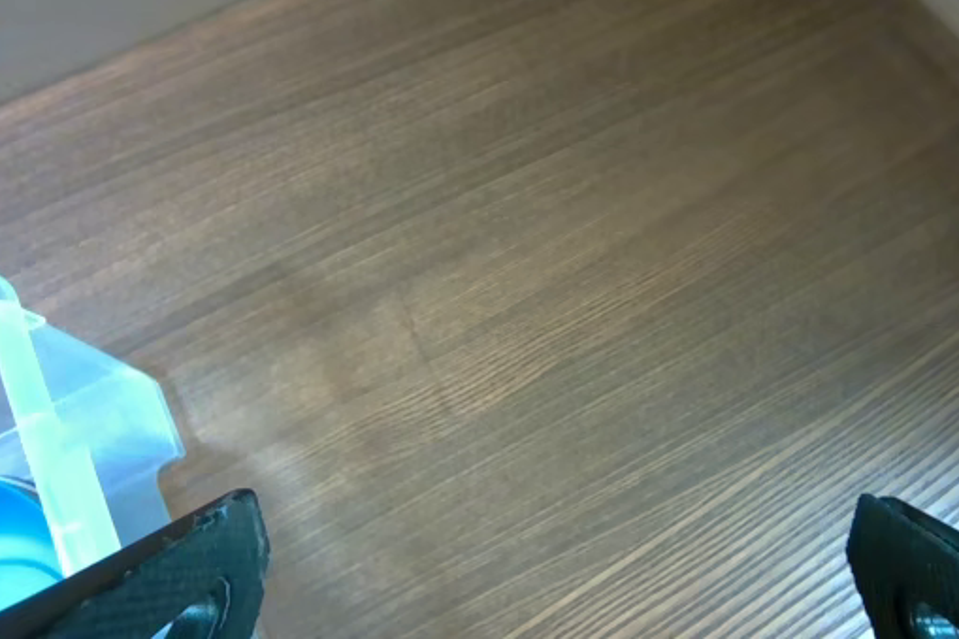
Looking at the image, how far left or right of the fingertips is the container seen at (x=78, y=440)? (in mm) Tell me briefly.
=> 210 mm left, more or less.
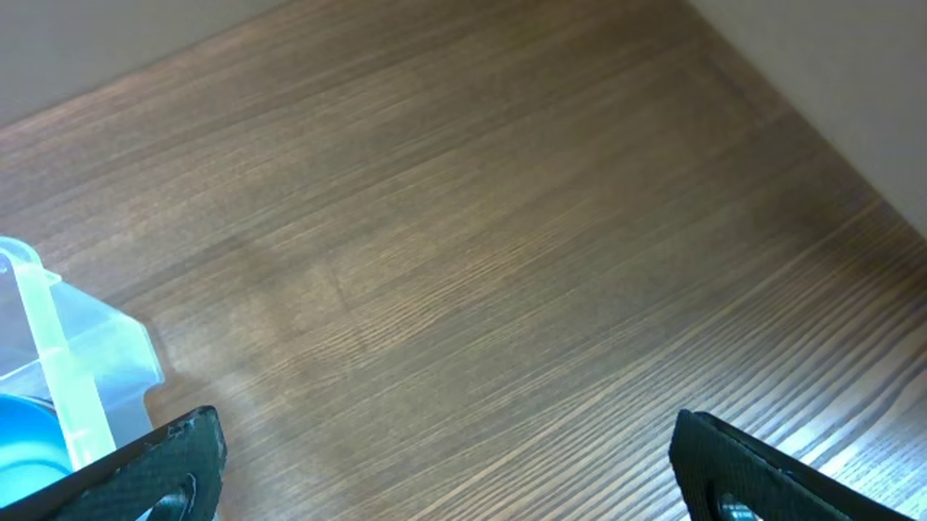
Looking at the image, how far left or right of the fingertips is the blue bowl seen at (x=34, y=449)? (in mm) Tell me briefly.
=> 282 mm left, more or less.
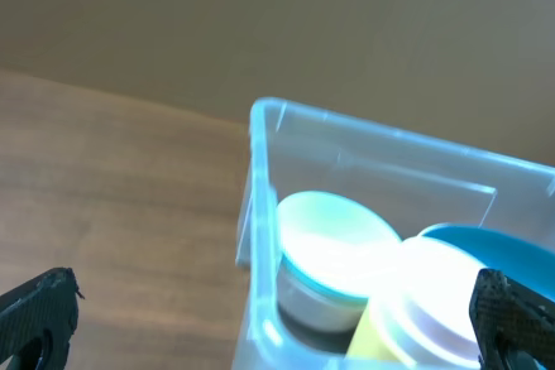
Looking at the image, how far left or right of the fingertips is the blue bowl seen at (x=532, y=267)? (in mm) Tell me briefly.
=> 254 mm right, more or less.
